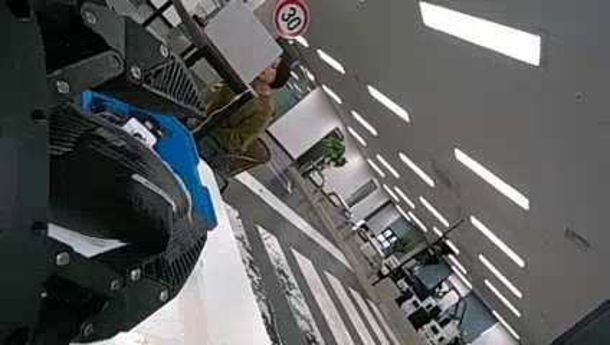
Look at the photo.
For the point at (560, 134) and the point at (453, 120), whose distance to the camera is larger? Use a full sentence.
Out of the point at (560, 134) and the point at (453, 120), the one further from the camera is the point at (453, 120).
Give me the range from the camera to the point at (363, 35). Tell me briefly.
The depth of the point at (363, 35) is 4.92 m.
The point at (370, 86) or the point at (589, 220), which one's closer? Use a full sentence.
For the point at (589, 220) versus the point at (370, 86), closer to the camera is the point at (589, 220).
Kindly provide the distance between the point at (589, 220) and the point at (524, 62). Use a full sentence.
Measured point to point, the point at (589, 220) and the point at (524, 62) are 1.83 m apart.
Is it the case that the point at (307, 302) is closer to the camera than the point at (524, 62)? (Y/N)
N
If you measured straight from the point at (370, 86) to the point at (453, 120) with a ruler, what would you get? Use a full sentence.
The segment joining the point at (370, 86) and the point at (453, 120) has a length of 2.27 m.
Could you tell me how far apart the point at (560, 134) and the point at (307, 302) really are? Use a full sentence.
Going straight from the point at (560, 134) to the point at (307, 302) covers 2.79 m.
